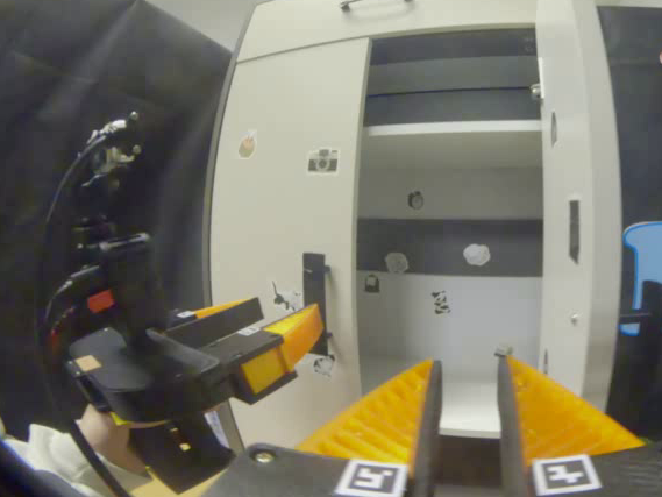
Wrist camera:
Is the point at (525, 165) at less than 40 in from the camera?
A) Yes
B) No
A) Yes
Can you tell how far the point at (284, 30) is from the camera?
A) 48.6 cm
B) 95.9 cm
A) 48.6 cm
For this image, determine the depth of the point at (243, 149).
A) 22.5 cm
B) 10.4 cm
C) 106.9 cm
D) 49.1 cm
D) 49.1 cm
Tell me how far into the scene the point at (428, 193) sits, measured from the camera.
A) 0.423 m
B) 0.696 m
B) 0.696 m
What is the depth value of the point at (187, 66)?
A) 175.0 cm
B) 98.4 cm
B) 98.4 cm
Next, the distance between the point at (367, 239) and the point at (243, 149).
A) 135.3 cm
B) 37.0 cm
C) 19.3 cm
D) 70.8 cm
B) 37.0 cm
